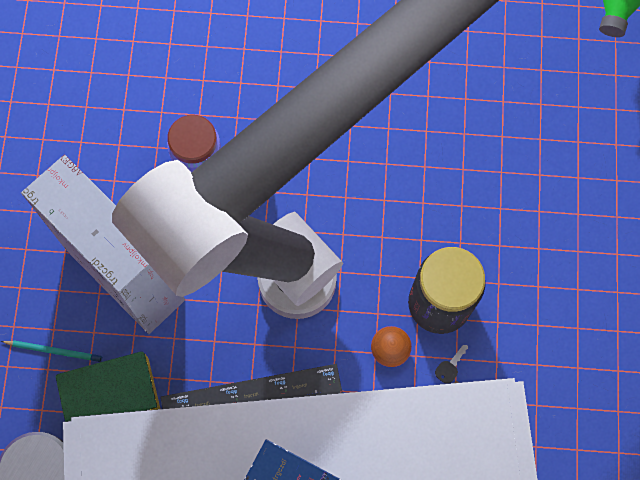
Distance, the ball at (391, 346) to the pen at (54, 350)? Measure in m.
0.40
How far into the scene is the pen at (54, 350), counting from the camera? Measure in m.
1.26
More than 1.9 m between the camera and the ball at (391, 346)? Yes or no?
No.
